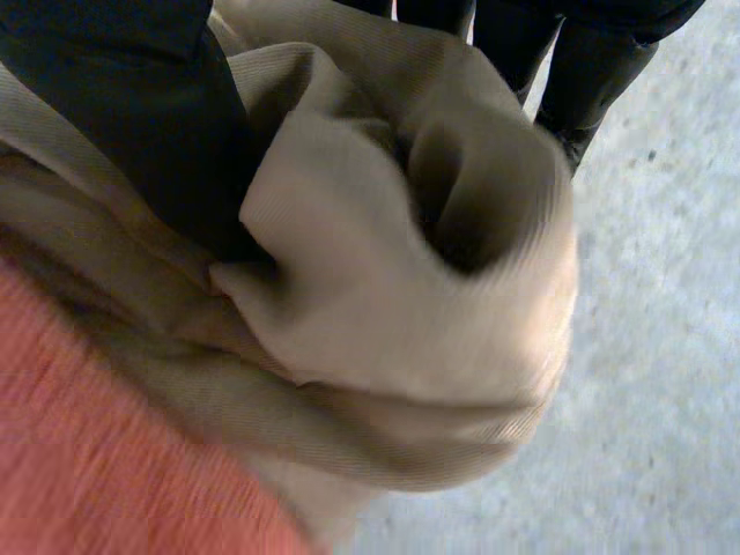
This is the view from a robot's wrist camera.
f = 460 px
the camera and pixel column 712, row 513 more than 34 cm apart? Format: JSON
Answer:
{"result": true}
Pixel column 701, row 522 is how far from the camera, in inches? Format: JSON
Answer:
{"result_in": 18.7}
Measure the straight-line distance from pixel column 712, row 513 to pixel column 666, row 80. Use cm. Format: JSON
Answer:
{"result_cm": 44.9}
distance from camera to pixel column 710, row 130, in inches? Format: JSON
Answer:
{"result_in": 17.6}
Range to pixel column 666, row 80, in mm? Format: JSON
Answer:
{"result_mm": 448}
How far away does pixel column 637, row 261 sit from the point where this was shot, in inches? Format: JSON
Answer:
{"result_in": 18.2}
